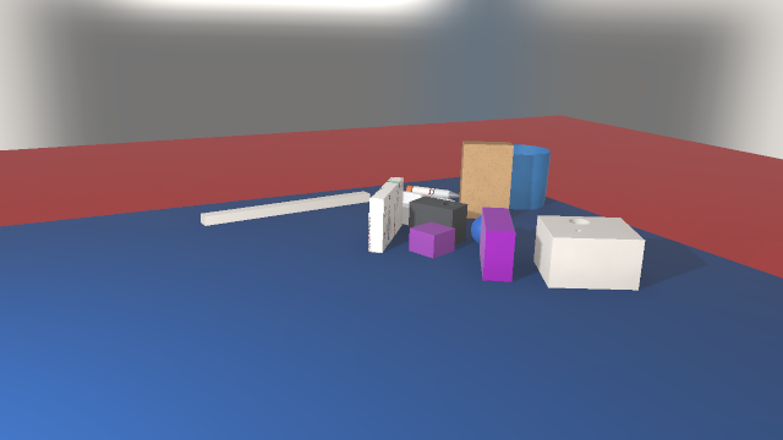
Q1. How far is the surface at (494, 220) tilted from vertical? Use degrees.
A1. about 90 degrees

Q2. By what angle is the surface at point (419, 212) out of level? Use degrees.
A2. about 90 degrees

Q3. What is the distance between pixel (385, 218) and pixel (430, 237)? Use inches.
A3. about 2.6 inches

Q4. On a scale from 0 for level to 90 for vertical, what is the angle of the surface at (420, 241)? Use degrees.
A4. about 90 degrees

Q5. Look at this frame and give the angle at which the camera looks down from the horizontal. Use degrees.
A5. about 17 degrees

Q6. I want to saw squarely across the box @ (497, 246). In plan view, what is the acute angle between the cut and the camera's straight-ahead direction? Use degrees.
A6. about 85 degrees

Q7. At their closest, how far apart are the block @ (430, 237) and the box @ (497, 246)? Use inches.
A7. about 1.3 inches

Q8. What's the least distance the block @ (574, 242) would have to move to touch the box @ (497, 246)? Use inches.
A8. about 1.4 inches

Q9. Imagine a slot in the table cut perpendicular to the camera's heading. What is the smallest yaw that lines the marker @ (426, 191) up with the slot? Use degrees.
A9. about 23 degrees

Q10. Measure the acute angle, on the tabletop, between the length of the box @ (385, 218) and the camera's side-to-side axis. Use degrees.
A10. about 78 degrees

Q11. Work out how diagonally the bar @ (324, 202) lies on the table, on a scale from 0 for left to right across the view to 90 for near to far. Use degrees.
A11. about 34 degrees

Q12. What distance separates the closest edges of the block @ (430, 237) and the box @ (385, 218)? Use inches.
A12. about 1.3 inches

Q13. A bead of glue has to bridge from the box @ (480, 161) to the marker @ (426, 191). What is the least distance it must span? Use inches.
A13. about 3.2 inches

